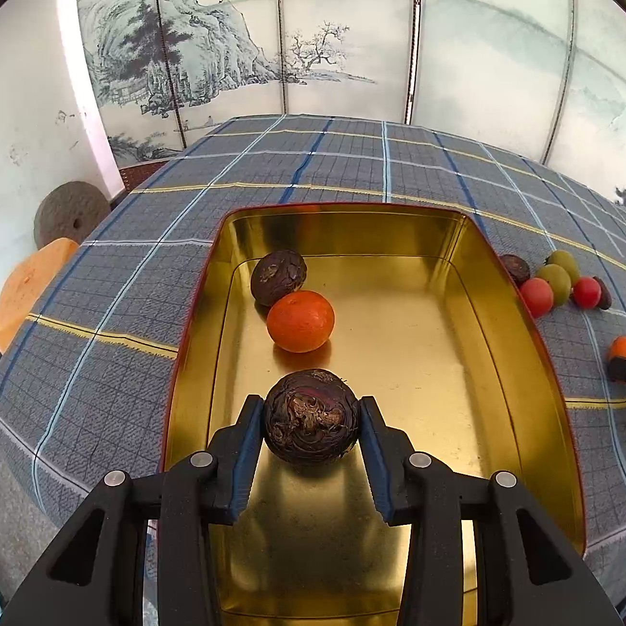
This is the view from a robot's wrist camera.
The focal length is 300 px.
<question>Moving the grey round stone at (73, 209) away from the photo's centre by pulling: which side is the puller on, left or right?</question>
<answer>left</answer>
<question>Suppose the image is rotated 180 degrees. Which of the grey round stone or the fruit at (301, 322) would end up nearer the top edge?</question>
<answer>the fruit</answer>
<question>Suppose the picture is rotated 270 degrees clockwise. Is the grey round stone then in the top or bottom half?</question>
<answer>bottom</answer>
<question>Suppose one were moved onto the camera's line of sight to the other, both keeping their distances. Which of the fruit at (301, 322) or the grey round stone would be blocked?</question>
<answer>the grey round stone</answer>
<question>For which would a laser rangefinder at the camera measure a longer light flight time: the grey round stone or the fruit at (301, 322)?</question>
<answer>the grey round stone</answer>
